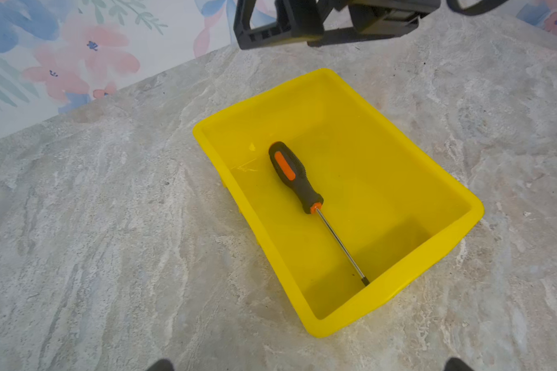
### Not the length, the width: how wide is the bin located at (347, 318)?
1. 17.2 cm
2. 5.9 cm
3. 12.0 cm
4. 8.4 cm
1

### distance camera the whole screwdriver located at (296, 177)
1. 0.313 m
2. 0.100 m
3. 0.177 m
1

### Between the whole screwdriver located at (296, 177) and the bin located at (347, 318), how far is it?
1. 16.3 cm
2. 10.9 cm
1

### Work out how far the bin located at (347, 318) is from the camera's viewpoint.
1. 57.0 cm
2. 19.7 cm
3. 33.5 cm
2

